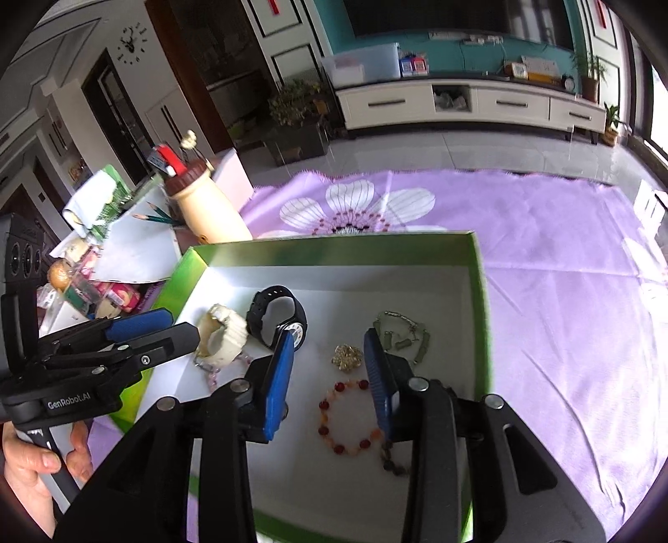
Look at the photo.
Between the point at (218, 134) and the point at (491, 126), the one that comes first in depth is the point at (491, 126).
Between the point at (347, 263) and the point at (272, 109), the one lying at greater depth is the point at (272, 109).
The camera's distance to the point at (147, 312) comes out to 16.6 cm.
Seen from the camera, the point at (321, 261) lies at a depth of 22.1 cm.
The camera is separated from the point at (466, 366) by 15.4 cm.
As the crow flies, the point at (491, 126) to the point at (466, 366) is 177.0 cm.
